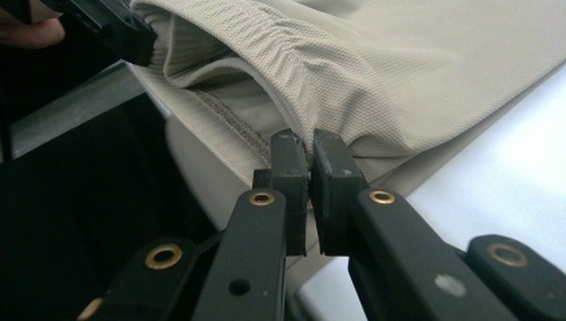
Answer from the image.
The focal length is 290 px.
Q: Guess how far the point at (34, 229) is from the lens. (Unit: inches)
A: 10.6 in.
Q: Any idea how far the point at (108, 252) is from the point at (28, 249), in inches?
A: 3.0 in.
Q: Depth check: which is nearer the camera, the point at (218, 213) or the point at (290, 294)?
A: The point at (290, 294).
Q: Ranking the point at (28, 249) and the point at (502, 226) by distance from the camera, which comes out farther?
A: The point at (28, 249).
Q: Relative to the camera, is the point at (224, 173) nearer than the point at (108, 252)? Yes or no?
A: Yes.
